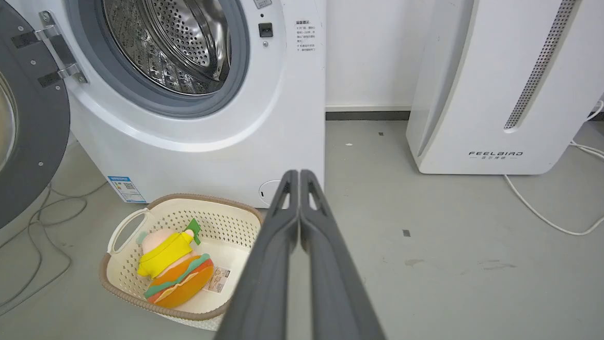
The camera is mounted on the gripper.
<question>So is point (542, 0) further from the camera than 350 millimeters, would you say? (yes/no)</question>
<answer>Yes.</answer>
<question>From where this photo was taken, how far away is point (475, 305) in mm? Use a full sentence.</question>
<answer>The estimated depth of point (475, 305) from the camera is 531 millimeters.</answer>
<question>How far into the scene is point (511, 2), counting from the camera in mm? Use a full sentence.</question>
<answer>Measured from the camera, point (511, 2) is 459 millimeters away.</answer>
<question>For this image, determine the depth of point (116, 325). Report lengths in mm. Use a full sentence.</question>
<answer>Seen from the camera, point (116, 325) lies at a depth of 531 millimeters.</answer>
